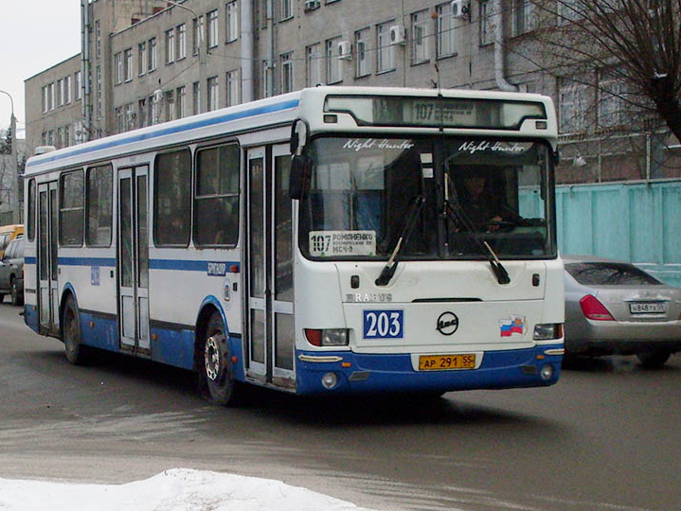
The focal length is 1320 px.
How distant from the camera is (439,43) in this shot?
138 ft

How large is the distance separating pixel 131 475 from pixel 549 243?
457 centimetres

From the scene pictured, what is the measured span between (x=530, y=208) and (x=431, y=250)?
1129 millimetres

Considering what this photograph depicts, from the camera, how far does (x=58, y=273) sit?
60.7 ft

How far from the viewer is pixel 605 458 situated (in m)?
9.85

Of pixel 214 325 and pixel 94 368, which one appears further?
pixel 94 368

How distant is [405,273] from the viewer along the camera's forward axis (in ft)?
36.6

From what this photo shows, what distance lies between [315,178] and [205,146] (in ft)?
8.49

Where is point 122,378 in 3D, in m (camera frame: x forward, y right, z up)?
(16.25, -2.69, -1.53)

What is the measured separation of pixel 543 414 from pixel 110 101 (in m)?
63.1

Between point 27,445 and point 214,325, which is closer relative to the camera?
point 27,445

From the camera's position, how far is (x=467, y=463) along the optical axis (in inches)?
380

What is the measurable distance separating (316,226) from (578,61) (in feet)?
36.7

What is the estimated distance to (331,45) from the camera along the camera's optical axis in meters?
48.7

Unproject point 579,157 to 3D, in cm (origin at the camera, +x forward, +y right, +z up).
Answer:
(3358, 607, 249)

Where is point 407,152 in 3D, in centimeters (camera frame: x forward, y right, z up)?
(1133, 58, 88)

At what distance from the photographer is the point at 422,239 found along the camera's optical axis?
11282 mm

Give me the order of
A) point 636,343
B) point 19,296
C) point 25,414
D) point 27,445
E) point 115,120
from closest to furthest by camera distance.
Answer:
point 27,445, point 25,414, point 636,343, point 19,296, point 115,120

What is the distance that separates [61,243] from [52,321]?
52.3 inches

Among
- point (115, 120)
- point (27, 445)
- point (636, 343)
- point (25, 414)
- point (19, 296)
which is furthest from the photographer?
point (115, 120)

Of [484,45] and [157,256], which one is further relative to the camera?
[484,45]

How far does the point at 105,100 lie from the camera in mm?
73000

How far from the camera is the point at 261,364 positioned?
11893mm
